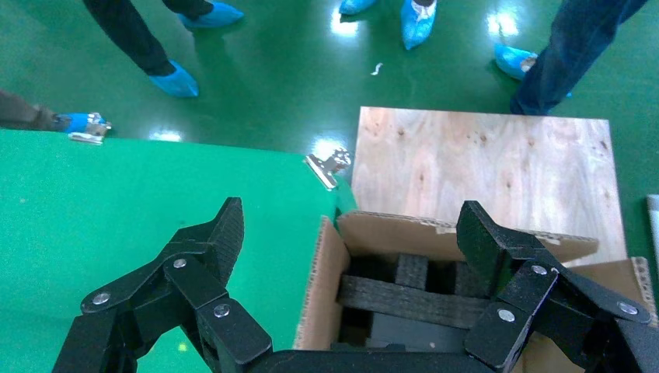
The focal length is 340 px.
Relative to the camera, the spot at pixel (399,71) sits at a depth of 119cm.
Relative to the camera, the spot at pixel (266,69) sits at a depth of 130cm.
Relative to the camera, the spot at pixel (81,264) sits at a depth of 59cm.
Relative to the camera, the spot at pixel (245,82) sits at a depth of 130cm.
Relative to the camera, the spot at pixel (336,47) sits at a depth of 128cm.
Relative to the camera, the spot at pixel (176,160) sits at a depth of 63cm.
